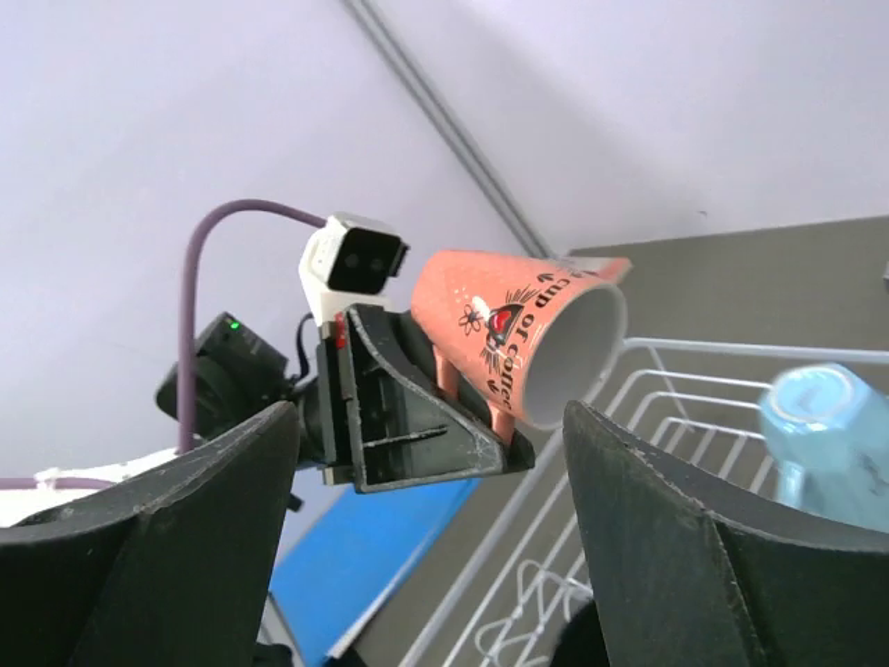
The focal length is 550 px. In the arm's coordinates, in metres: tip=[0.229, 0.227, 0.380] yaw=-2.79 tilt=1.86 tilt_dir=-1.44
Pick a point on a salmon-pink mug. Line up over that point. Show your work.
Salmon-pink mug: at (532, 330)
Spot straight below the gripper: below the picture
Error right in the picture ≈ 0.026 m
Error up in the picture ≈ 0.062 m
Picture right, in the arm's axes = (cos(yaw), sin(yaw)) = (cos(-2.79), sin(-2.79)) = (-0.939, -0.344)
Picture up, in the arm's axes = (-sin(yaw), cos(yaw)) = (0.344, -0.939)
Move = error right × picture right + error up × picture up = 0.026 × (-0.939, -0.344) + 0.062 × (0.344, -0.939) = (-0.003, -0.067) m
Goal = tip + move = (0.229, 0.227) + (-0.003, -0.067) = (0.226, 0.160) m
Distance to move = √((-0.003)² + (-0.067)²) = 0.067 m
Lined up before moving (within 0.02 m)? 0.067 ≥ 0.02, so no
